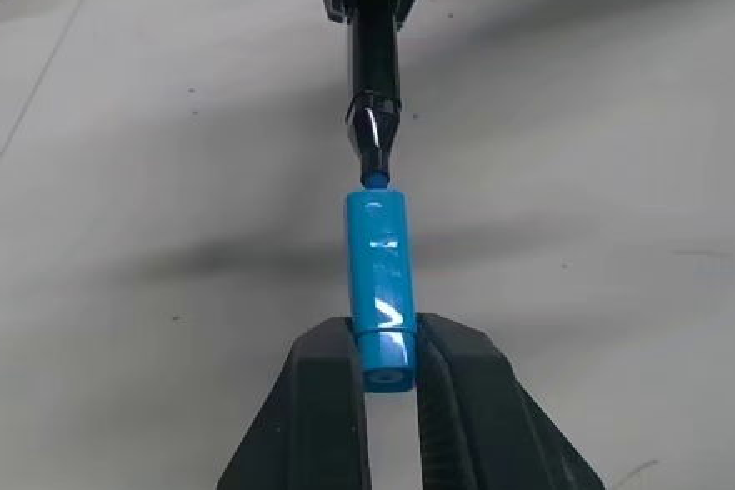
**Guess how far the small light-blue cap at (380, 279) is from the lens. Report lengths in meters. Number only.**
0.104

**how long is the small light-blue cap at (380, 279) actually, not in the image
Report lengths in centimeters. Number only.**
3.5

